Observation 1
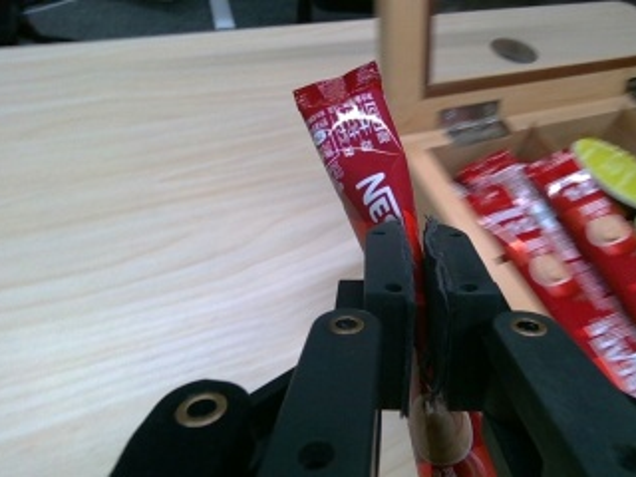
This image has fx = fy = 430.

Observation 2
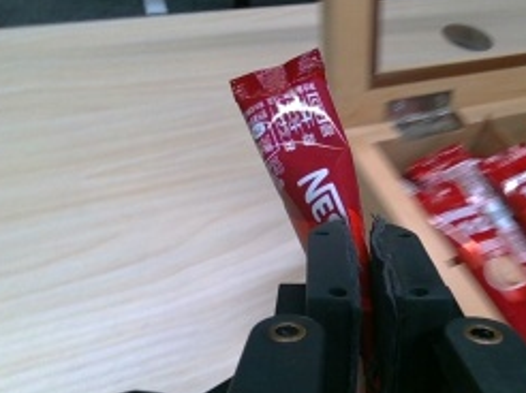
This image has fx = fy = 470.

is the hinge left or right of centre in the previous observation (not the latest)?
right
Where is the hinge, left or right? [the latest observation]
right
